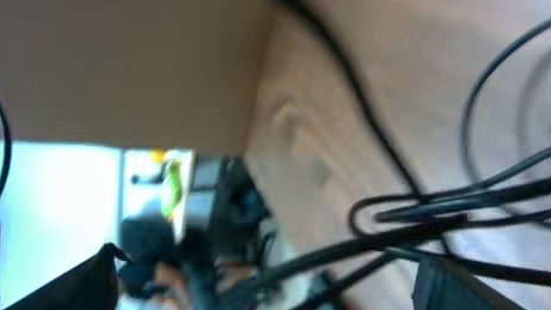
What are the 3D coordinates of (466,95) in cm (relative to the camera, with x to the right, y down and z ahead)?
(16.6, -5.2, 33.3)

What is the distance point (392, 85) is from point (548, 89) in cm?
16.7

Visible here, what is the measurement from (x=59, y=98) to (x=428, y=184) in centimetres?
66.7

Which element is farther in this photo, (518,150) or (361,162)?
(361,162)

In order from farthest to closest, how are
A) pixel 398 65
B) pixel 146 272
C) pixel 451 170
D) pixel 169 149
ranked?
pixel 146 272
pixel 169 149
pixel 398 65
pixel 451 170

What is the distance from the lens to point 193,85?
0.770 meters

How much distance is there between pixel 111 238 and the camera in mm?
2805

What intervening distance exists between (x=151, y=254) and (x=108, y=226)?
0.455 meters

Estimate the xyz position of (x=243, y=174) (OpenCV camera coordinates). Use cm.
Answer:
(-20.4, 11.8, 246.7)

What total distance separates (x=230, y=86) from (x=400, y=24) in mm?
450

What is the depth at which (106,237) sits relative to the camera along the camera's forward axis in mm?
2791

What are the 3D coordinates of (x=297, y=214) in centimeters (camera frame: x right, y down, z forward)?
(3.5, 9.7, 64.3)

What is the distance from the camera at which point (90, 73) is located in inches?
27.87

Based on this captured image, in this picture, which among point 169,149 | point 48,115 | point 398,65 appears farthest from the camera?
point 169,149

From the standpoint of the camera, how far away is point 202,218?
2.744 m

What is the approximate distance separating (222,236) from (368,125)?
2.429m

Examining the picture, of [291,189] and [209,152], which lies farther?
[209,152]

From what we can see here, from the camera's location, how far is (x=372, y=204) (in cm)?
45.7

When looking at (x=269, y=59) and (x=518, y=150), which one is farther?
(x=269, y=59)

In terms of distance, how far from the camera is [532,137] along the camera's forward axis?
0.281m

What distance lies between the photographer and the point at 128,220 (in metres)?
2.698

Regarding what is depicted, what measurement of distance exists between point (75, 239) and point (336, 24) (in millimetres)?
2776

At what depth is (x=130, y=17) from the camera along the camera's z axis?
0.673m
